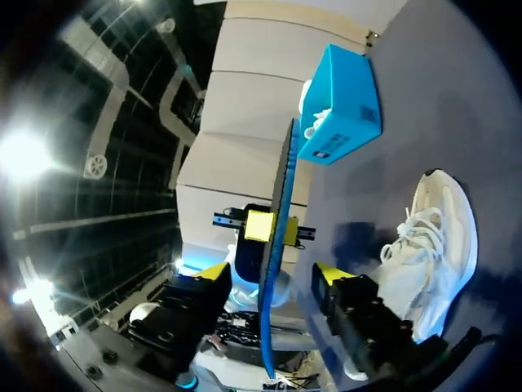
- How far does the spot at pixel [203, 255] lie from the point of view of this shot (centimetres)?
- I'd estimate 190.2 centimetres.
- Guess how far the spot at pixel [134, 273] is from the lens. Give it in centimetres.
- Maybe 394.4 centimetres.
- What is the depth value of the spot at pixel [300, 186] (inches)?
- Depth: 67.5 inches.
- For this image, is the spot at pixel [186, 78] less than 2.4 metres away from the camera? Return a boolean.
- false
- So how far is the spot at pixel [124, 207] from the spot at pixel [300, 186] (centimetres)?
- approx 475.8 centimetres
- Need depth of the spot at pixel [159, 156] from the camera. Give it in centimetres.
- 454.1 centimetres, roughly.
